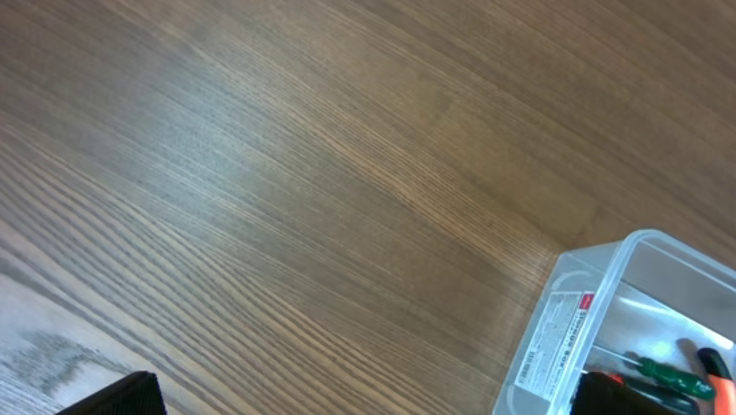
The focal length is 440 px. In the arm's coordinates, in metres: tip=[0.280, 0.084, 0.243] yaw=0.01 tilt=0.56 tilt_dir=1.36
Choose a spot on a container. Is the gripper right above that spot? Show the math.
Container: pixel (641, 298)
Spot straight below the gripper: (327, 309)
Error right in the image: about 0.279 m
Error up in the image: about 0.007 m
Image right, in the arm's axes = (cos(yaw), sin(yaw)) = (cos(0.01), sin(0.01)) = (1.000, 0.010)
Image up, in the arm's axes = (-sin(yaw), cos(yaw)) = (-0.010, 1.000)
Move = error right * image right + error up * image up = 0.279 * (1.000, 0.010) + 0.007 * (-0.010, 1.000) = (0.279, 0.010) m
Target = tip + move = (0.280, 0.084) + (0.279, 0.010) = (0.559, 0.094) m
Distance to move = sqrt(0.279^2 + 0.010^2) = 0.279 m
Lined up (within 0.02 m)? 0.279 >= 0.02, so no
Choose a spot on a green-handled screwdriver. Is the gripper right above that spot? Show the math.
Green-handled screwdriver: pixel (683, 380)
Spot straight below the gripper: (327, 309)
Error right in the image: about 0.304 m
Error up in the image: about -0.062 m
Image right, in the arm's axes = (cos(yaw), sin(yaw)) = (cos(0.01), sin(0.01)) = (1.000, 0.010)
Image up, in the arm's axes = (-sin(yaw), cos(yaw)) = (-0.010, 1.000)
Move = error right * image right + error up * image up = 0.304 * (1.000, 0.010) + (-0.062) * (-0.010, 1.000) = (0.305, -0.059) m
Target = tip + move = (0.280, 0.084) + (0.305, -0.059) = (0.585, 0.025) m
Distance to move = sqrt(0.305^2 + (-0.059)^2) = 0.311 m
Lined up (within 0.02 m)? 0.311 >= 0.02, so no
